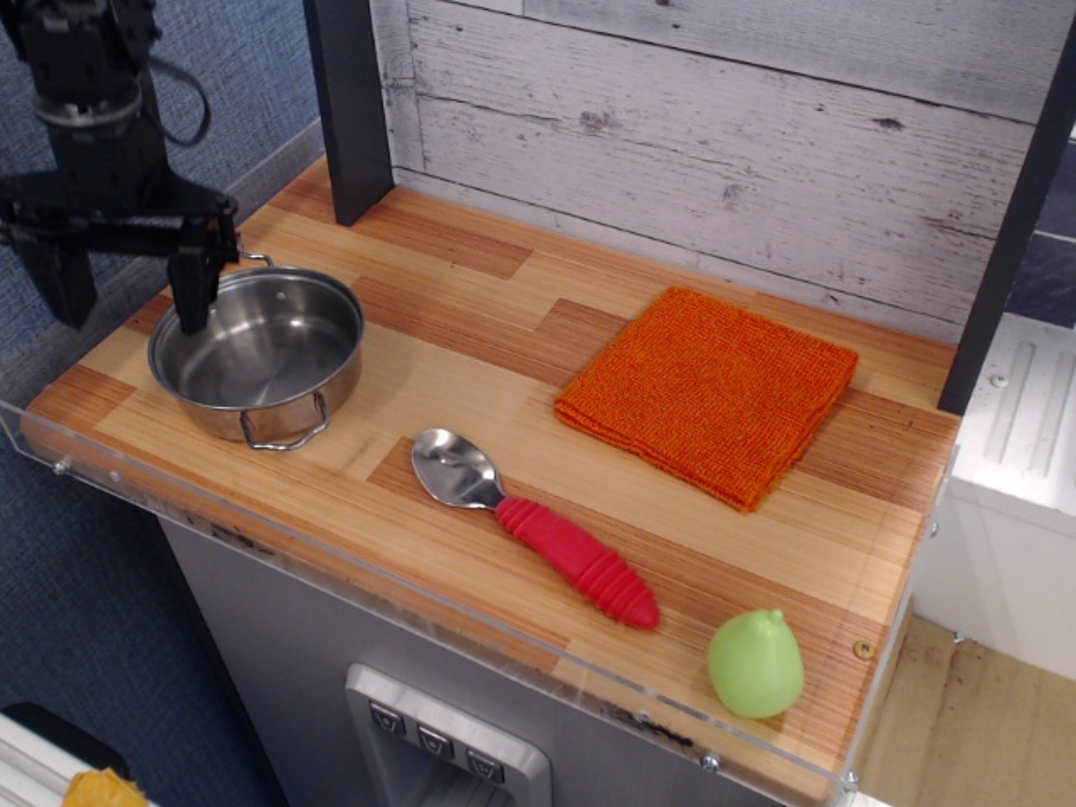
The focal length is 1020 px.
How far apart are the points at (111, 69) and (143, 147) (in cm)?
4.4
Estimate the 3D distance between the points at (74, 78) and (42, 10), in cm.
2.4
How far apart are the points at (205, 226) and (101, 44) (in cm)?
8.6
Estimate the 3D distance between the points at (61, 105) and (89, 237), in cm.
6.7
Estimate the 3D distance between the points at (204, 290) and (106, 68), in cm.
10.2
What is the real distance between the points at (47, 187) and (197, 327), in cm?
8.3
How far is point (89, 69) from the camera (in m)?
0.374
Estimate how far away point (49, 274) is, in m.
0.437
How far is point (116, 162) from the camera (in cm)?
40.1
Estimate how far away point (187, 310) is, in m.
0.451
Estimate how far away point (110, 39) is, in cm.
37.6
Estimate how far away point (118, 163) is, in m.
0.402
